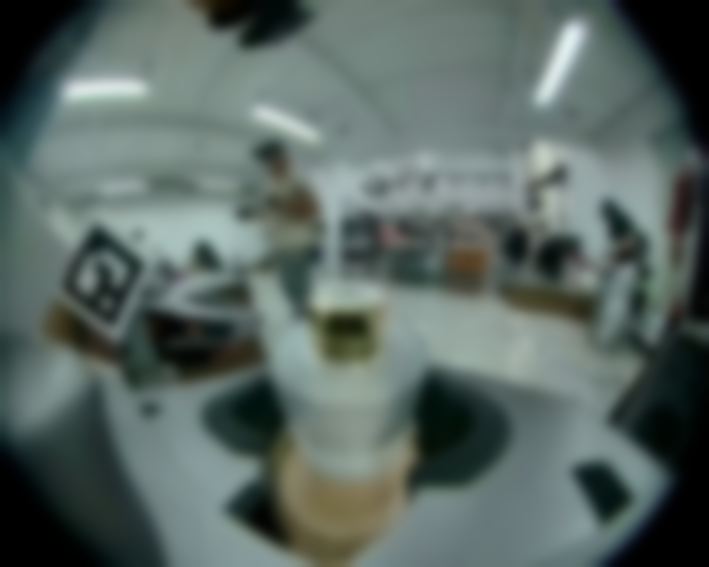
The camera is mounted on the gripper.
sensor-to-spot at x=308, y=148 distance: 2.70 m
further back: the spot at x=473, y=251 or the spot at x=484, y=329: the spot at x=473, y=251
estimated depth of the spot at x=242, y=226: 4.25 m
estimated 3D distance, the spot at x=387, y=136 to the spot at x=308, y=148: 1.54 m
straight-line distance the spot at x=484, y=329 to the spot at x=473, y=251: 1.18 m
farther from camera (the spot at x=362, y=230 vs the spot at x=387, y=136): the spot at x=362, y=230
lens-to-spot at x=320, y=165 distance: 3.16 m
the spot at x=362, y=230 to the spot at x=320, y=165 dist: 1.79 m
